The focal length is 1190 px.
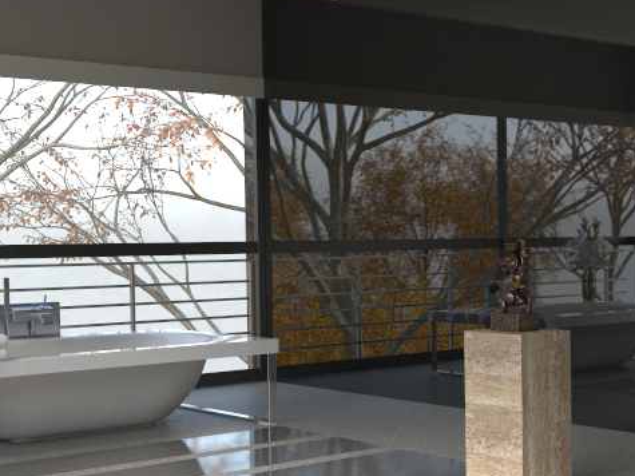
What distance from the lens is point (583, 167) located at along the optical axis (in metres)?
6.62

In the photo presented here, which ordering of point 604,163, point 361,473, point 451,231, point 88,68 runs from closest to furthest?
point 361,473 → point 604,163 → point 451,231 → point 88,68

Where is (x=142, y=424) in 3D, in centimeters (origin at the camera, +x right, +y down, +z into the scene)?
(-102, 109, 702)

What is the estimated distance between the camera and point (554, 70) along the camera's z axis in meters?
6.79

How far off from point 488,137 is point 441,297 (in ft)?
3.59

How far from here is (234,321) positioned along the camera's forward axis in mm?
11173

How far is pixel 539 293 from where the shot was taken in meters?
6.90

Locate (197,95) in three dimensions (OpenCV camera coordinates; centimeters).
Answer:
(-110, -131, 1115)

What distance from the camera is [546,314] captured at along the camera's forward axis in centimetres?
686

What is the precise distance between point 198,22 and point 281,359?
259 centimetres

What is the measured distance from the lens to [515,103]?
705cm

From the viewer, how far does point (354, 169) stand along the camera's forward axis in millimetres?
8318

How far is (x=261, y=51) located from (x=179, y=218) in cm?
211

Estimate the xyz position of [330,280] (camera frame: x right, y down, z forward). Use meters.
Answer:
(0.10, 0.30, 8.56)

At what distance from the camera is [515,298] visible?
15.7 ft

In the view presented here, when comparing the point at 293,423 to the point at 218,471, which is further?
the point at 293,423

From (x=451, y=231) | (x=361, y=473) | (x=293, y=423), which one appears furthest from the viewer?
(x=451, y=231)

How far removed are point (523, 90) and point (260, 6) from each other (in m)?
2.93

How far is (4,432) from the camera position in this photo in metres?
6.51

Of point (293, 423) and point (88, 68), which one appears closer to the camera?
point (293, 423)

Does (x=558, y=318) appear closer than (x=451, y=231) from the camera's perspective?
Yes

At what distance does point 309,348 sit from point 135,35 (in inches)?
101

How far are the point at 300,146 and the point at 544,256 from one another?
102 inches
